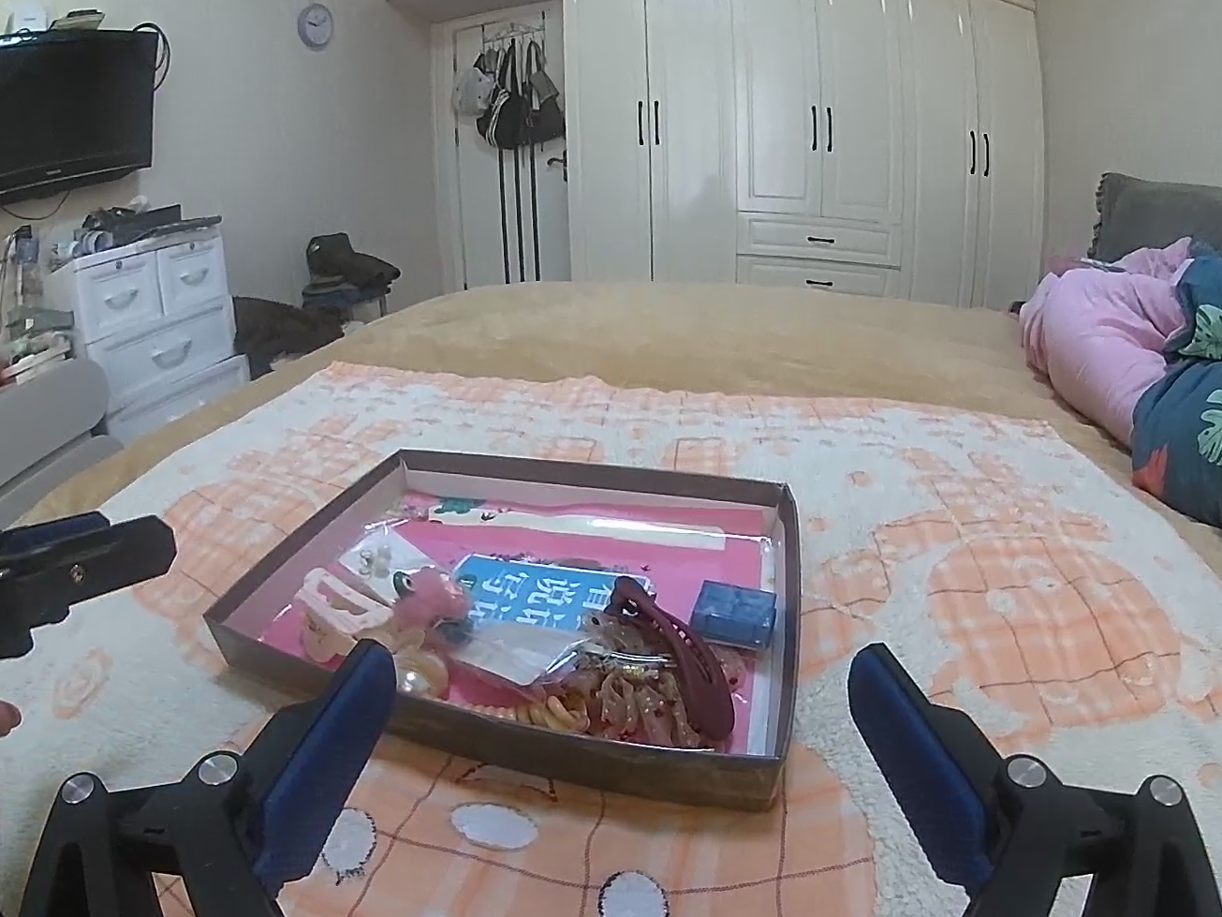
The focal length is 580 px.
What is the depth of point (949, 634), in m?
0.281
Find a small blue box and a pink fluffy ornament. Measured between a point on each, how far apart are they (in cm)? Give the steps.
Small blue box: pixel (733, 612), depth: about 27.9 cm
Pink fluffy ornament: pixel (432, 597), depth: about 26.6 cm
Offset across the image: about 14.8 cm
Depth offset = 27.9 - 26.6 = 1.3 cm
Total distance = sqrt(offset across the image^2 + depth offset^2) = sqrt(14.8^2 + 1.3^2) = 14.9 cm
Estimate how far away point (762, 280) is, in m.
2.494
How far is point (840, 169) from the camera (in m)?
2.178
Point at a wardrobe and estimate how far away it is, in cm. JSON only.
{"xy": [815, 120], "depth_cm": 209.7}
